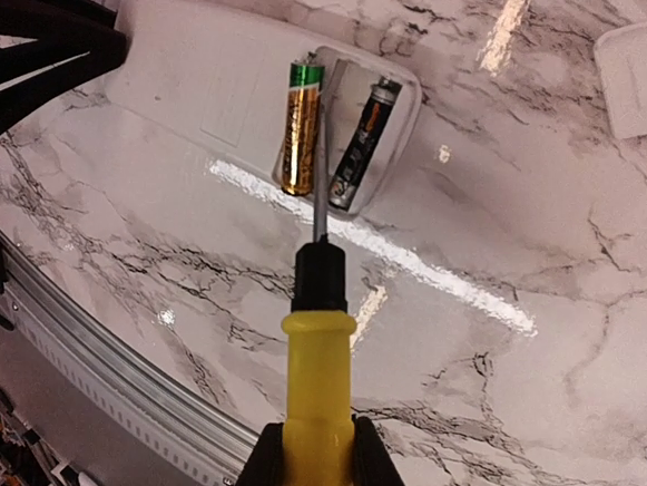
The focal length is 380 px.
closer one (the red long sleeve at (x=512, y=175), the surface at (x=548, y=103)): Not found.
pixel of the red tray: Can't see any red tray.
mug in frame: No.
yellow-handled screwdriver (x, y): (x=319, y=379)
